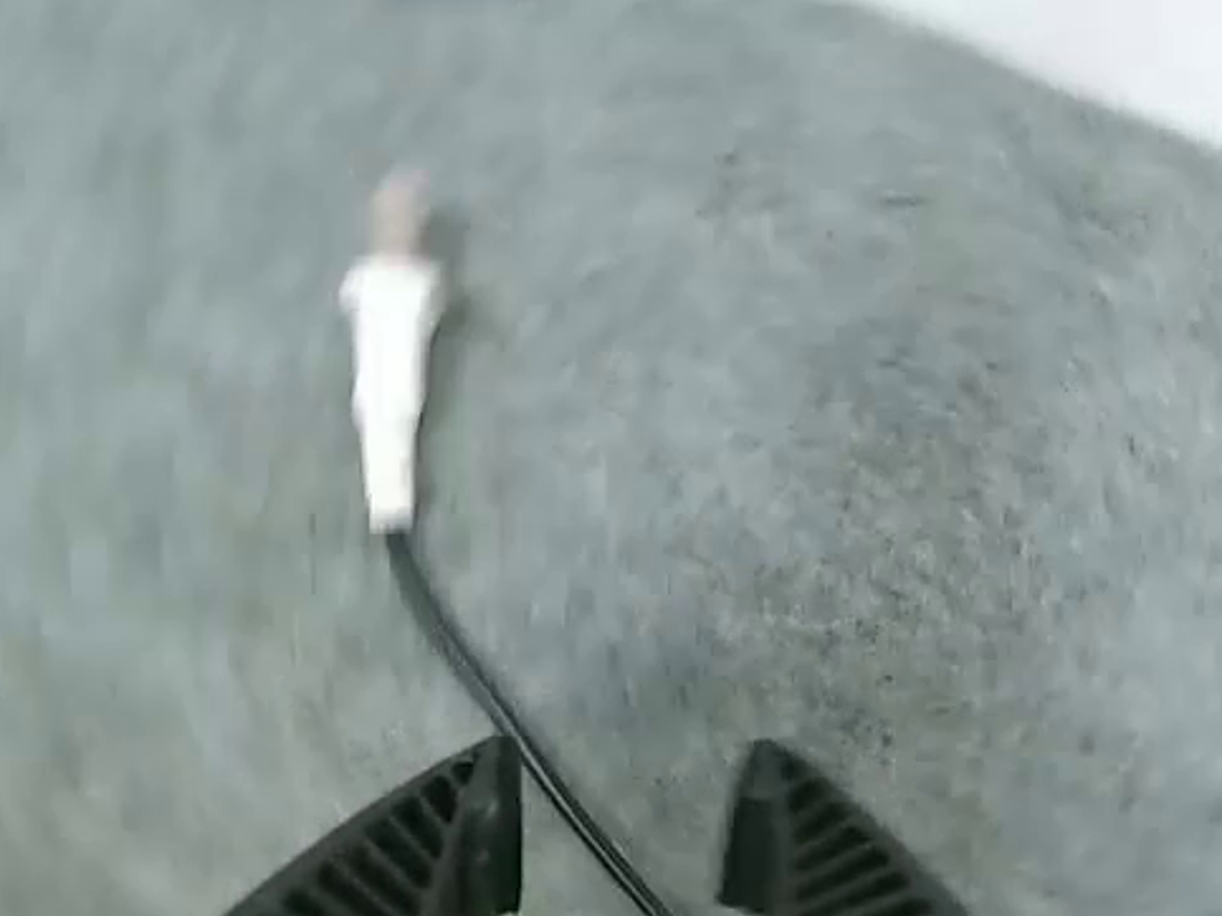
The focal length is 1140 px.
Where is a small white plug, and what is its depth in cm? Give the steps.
Pixel: (393, 297)
Opposite edges: (393, 178), (393, 530)
Apparent size = 530 − 178 = 352 px
Real size ≈ 6.6 cm
Distance from the camera = focal length × real size ÷ apparent size = 1140 × 6.6 ÷ 352 = 21.4 cm
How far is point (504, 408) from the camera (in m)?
0.206
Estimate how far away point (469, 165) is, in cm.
21.2
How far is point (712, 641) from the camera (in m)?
0.207
